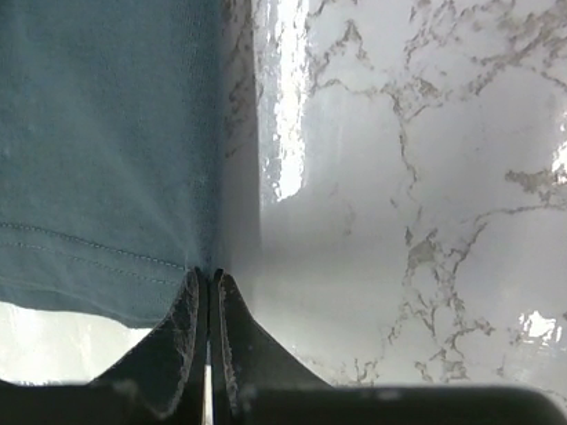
(1) What is the depth value of point (560, 211)?
Solution: 0.120 meters from the camera.
(2) Okay, point (133, 334) versus point (330, 40): which one's closer to the camera?
Solution: Point (330, 40) is closest.
(3) Distance of point (113, 86) from the lens?
Solution: It's about 0.139 meters away.
